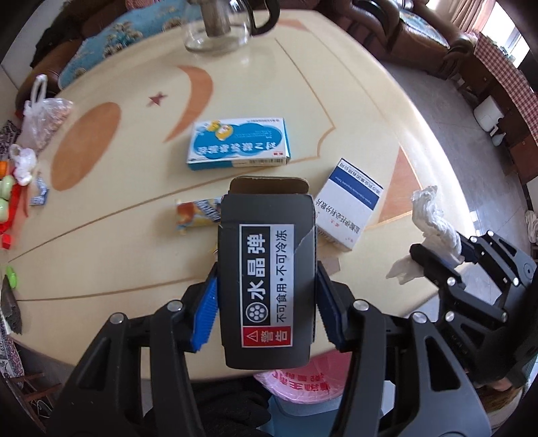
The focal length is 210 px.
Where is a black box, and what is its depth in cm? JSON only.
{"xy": [268, 219], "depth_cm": 10.4}
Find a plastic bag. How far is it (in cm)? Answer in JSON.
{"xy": [441, 238], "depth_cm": 11.7}
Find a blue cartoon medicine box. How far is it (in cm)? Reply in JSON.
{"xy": [232, 142], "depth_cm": 21.6}
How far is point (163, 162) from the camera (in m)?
0.233
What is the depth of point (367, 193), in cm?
20.4
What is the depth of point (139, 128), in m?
0.250
